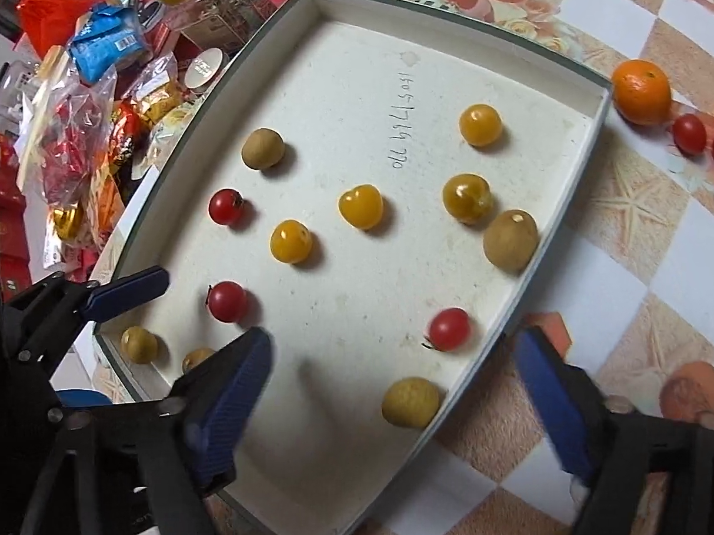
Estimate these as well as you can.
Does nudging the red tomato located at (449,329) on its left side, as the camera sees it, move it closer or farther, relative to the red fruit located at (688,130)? closer
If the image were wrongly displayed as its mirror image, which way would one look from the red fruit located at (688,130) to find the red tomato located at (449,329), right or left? right
